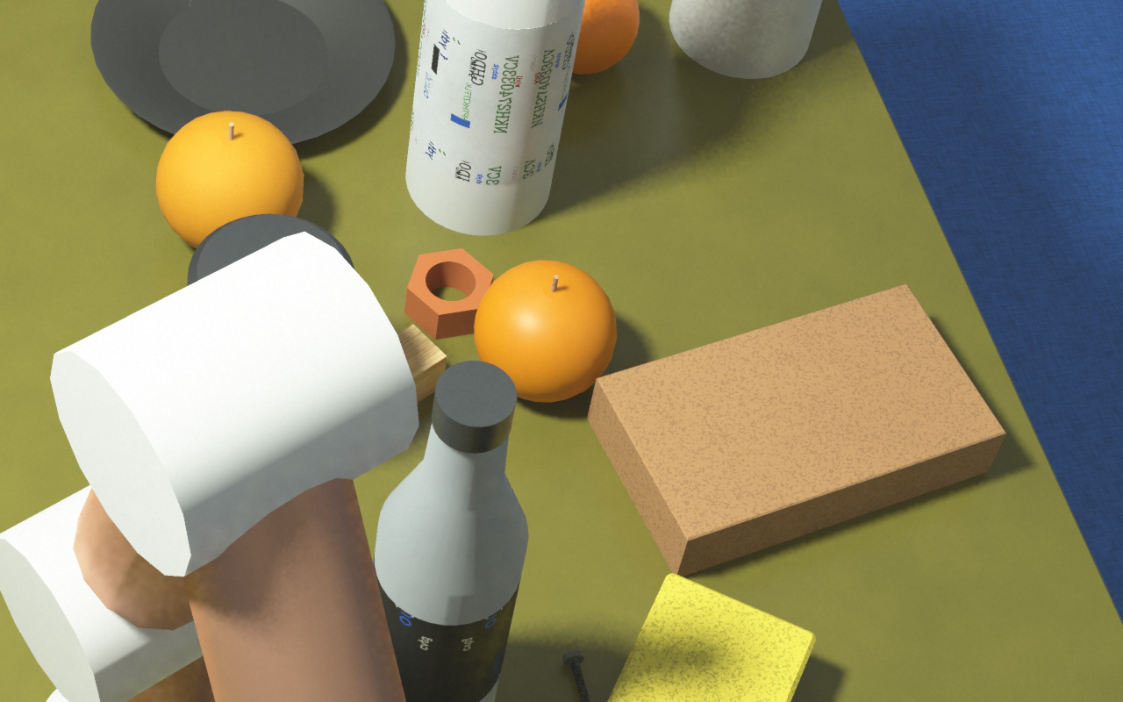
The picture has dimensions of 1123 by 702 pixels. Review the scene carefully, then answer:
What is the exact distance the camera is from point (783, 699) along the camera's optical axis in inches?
40.28

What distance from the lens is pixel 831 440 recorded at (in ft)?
3.643

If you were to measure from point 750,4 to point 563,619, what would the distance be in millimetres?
369

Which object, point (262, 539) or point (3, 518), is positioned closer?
point (262, 539)

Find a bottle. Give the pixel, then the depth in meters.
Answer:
[454, 544], 0.900 meters

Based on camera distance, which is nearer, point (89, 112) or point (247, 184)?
point (247, 184)

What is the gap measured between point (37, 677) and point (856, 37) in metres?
1.510

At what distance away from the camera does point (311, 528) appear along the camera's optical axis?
0.686 meters

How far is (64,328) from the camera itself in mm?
1136

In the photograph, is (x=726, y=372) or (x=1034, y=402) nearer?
(x=726, y=372)

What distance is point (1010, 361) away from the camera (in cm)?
213.3

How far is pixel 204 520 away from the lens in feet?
2.169

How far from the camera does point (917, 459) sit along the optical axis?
1.110 metres

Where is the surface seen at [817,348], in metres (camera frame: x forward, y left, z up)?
(1.143, -0.125, 0.001)

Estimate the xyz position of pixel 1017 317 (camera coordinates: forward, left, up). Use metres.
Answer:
(2.166, -0.421, 0.031)

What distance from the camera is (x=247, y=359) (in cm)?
66.5

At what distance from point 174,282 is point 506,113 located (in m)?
0.186

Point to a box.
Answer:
(792, 428)

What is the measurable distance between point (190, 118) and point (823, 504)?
15.14 inches
